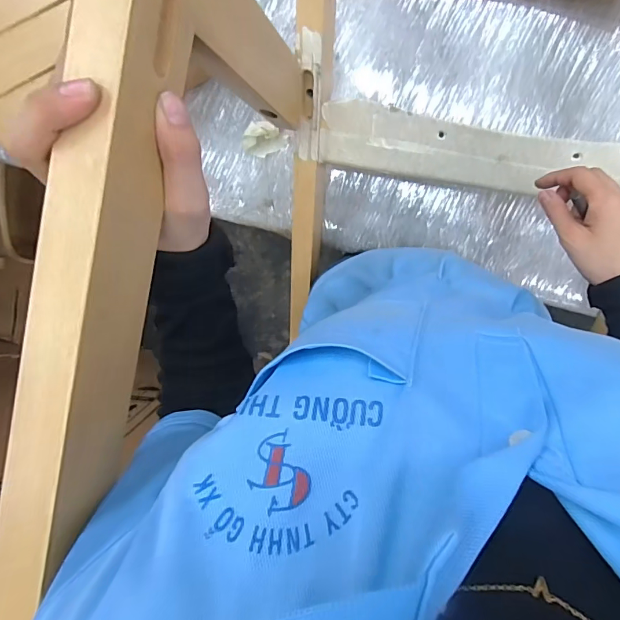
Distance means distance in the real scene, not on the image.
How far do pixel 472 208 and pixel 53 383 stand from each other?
22.22 inches

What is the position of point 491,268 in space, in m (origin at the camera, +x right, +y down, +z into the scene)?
(0.284, -0.066, 0.615)

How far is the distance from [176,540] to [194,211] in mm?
160

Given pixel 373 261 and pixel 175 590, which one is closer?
pixel 175 590

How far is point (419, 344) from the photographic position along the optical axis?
207mm

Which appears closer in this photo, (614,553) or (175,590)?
(614,553)

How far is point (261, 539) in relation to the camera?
0.171 meters

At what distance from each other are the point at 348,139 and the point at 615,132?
1.291 ft

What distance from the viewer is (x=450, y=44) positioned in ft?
1.779

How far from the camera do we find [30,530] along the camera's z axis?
0.220 m

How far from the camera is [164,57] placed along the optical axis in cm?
20.9

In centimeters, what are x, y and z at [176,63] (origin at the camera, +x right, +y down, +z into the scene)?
(-6.9, -13.1, 21.9)

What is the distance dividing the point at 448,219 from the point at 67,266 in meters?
0.532

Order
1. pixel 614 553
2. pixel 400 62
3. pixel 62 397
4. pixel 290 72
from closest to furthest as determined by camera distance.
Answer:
pixel 614 553 < pixel 62 397 < pixel 290 72 < pixel 400 62

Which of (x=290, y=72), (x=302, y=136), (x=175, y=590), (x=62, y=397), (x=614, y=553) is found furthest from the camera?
(x=302, y=136)

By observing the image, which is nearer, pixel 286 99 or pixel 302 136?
pixel 286 99

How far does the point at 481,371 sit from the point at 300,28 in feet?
1.356

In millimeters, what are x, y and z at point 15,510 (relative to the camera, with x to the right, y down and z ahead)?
(-135, 92, 222)

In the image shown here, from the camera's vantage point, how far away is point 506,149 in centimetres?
45.9

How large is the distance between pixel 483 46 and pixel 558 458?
59.0cm

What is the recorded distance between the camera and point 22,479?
0.219 meters

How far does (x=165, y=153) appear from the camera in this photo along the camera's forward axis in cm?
22.2

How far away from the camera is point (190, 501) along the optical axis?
182mm
